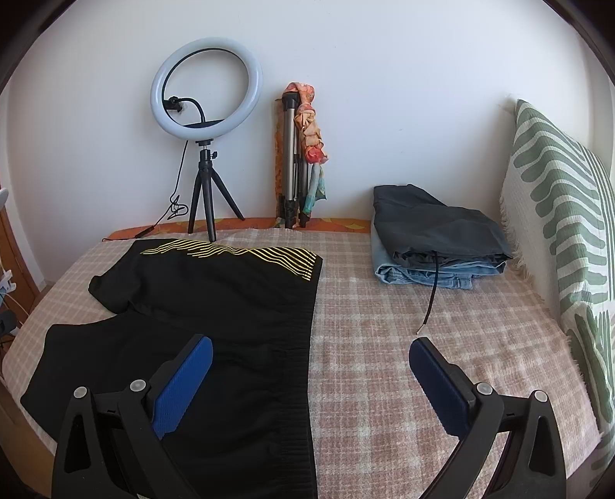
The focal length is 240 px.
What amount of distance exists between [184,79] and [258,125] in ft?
0.789

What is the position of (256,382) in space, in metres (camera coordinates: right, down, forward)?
(-0.053, 0.137, 0.214)

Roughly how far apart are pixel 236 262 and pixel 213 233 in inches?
5.45

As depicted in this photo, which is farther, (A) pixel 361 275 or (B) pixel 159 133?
(B) pixel 159 133

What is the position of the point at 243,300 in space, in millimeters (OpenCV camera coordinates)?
(-88, 69, 311)

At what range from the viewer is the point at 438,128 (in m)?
0.447

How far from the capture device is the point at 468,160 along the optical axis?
474 millimetres

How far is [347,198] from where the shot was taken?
56.6cm

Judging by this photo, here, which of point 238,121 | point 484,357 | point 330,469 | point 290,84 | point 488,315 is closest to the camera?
point 330,469

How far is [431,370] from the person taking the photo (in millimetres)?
75

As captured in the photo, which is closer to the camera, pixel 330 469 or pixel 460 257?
pixel 330 469

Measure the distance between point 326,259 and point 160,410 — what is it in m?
0.383

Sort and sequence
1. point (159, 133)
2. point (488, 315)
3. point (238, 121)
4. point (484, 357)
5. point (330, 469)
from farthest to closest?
point (159, 133) > point (238, 121) > point (488, 315) > point (484, 357) > point (330, 469)

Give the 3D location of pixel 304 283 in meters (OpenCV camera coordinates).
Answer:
(-0.005, 0.050, 0.347)

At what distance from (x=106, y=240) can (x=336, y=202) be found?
716 millimetres

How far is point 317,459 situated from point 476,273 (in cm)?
36.8

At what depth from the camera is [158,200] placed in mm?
587

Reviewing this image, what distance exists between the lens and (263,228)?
552 mm

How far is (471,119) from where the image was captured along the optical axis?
418 millimetres

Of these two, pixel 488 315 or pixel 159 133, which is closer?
pixel 488 315

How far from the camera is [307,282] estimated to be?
1.145 ft

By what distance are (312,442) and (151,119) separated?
73.5cm

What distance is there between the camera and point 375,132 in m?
0.476
